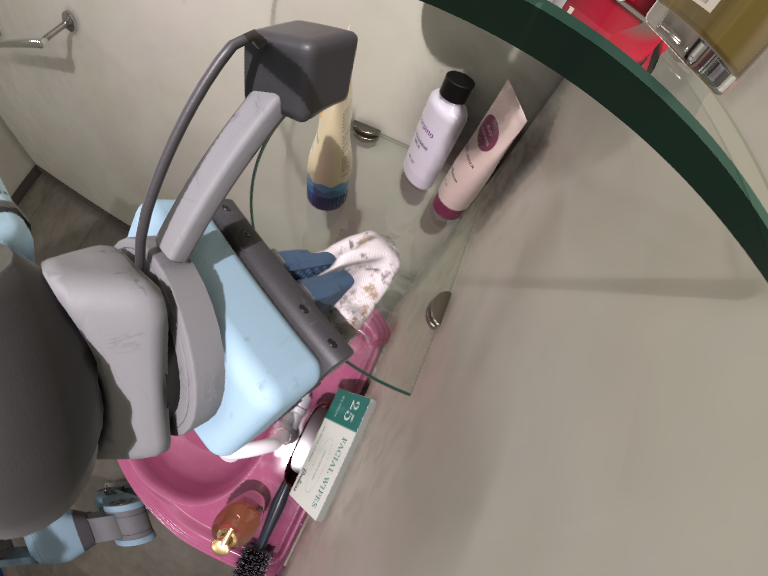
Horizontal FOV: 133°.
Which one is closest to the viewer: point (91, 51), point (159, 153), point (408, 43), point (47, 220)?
point (408, 43)

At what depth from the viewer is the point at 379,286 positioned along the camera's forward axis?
215mm

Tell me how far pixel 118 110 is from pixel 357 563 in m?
0.771

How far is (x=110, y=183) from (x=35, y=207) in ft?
4.027

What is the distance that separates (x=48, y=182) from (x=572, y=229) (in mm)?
2505

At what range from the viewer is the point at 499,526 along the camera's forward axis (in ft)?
0.235

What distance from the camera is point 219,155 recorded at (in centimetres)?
7.6

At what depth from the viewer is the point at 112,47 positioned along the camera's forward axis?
29.0 centimetres

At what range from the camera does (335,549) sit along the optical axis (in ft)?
0.651

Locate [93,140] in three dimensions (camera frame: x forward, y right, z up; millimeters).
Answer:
(586, -781, 397)

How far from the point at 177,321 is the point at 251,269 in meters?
0.049

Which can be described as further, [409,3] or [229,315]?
[409,3]

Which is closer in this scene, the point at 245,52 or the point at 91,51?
the point at 245,52

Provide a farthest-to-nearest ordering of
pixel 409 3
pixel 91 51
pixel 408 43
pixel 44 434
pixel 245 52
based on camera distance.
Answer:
pixel 91 51 → pixel 408 43 → pixel 409 3 → pixel 245 52 → pixel 44 434

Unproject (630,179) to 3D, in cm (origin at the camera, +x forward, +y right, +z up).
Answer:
(8.4, 8.1, 3.5)

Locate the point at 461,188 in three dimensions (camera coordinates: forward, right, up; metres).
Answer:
(0.251, 0.062, 0.079)

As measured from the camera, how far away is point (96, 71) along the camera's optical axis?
13.56 inches

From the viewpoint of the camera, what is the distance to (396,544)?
0.120 metres

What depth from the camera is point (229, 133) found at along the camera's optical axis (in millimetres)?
76

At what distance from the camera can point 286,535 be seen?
0.390 meters

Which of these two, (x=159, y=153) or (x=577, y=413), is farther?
(x=159, y=153)

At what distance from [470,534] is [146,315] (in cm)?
11.0

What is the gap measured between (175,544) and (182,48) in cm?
155.3
